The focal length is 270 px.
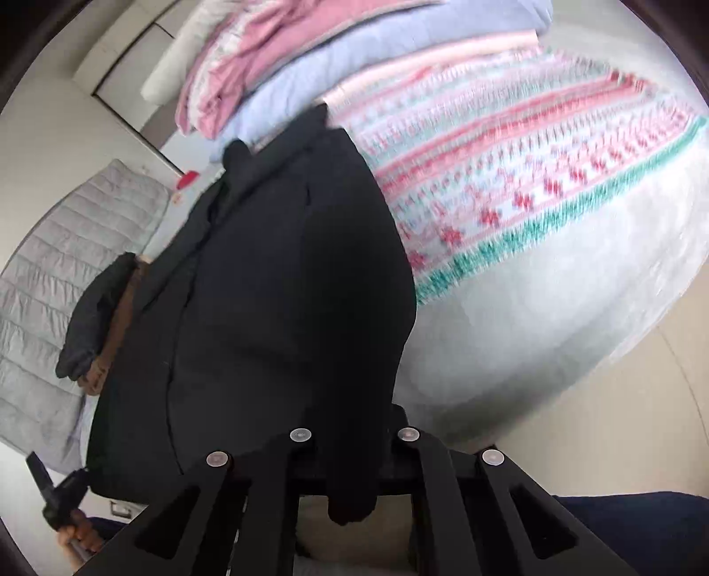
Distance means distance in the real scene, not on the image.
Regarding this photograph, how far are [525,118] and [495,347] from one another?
25.0cm

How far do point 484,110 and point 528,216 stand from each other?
7.43 inches

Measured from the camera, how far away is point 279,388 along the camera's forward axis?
181 millimetres

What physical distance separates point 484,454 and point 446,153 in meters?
0.26

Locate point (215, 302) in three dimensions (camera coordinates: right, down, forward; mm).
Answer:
(-160, -7, 285)

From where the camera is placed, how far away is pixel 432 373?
0.17m

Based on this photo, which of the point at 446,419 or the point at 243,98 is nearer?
the point at 446,419

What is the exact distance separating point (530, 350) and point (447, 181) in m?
0.16

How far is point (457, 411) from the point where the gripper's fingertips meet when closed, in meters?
0.07

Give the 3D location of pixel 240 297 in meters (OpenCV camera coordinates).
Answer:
(-0.115, -0.010, 0.257)

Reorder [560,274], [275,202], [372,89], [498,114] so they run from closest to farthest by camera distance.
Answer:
[560,274], [498,114], [275,202], [372,89]

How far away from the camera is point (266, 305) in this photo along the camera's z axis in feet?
0.74

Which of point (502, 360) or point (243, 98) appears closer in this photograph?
point (502, 360)

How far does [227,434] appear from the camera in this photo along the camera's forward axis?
183 millimetres

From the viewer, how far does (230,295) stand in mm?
272

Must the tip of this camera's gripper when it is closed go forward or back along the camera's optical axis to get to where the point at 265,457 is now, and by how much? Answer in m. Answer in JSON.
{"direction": "back", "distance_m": 0.059}

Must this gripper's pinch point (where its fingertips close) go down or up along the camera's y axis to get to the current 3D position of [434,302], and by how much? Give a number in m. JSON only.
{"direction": "up", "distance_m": 0.040}

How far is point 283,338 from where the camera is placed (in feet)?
0.66

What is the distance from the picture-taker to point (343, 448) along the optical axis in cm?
7.9

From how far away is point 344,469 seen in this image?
0.07 meters

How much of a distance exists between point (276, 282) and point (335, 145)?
0.652ft

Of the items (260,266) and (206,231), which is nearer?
(260,266)

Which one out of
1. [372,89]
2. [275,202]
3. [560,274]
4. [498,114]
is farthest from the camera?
[372,89]

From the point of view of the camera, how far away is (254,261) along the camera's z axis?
276 mm

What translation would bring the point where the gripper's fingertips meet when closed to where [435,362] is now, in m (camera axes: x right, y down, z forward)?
(0.051, -0.002, 0.039)

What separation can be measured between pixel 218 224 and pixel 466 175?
0.40 meters

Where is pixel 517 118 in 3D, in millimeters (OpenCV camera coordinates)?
(176, -206, 203)
